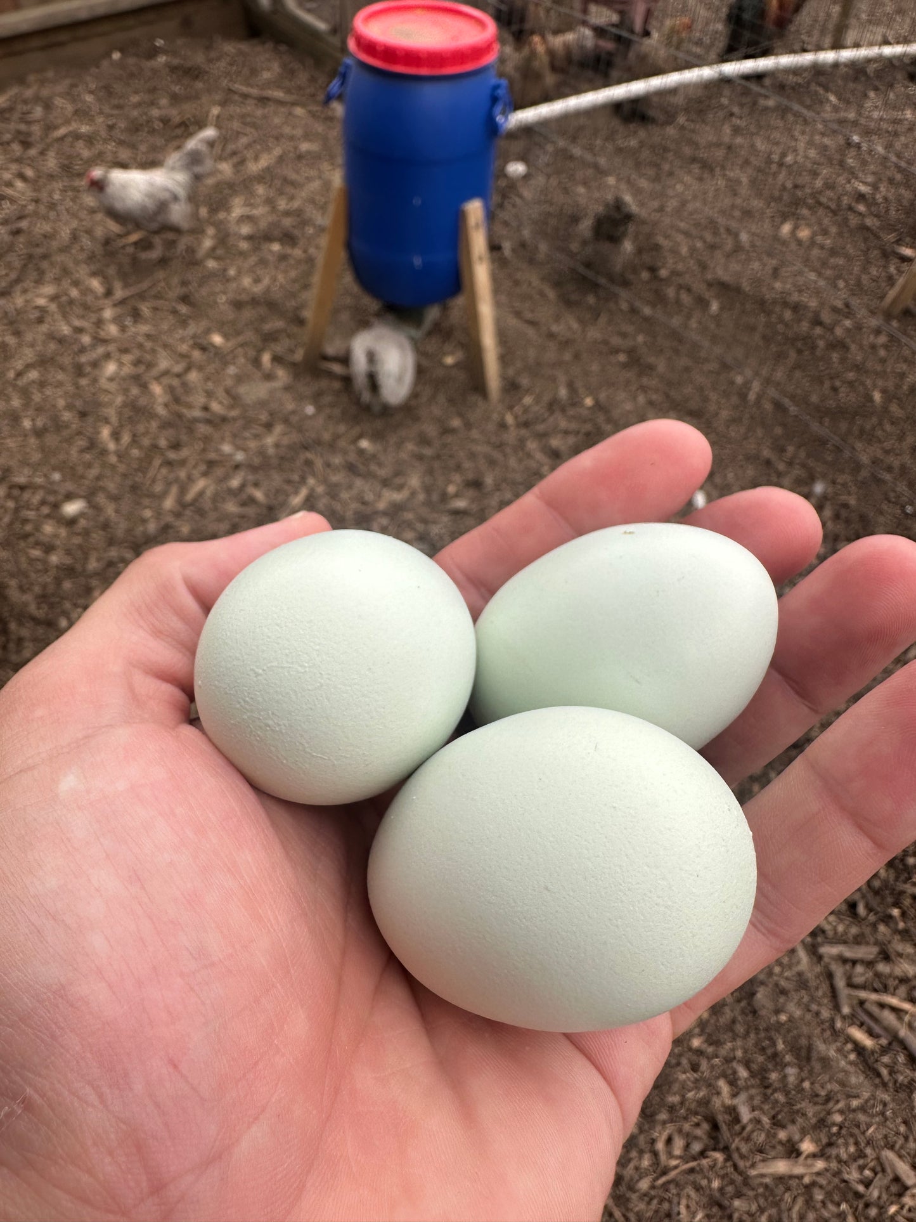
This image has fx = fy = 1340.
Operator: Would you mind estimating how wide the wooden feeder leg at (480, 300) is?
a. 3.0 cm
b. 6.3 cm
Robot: b.
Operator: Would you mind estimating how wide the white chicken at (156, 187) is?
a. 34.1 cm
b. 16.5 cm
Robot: b.
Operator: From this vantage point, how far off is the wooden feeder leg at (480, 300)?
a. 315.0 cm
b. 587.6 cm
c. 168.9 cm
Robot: a.
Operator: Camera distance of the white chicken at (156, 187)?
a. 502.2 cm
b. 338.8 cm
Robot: b.
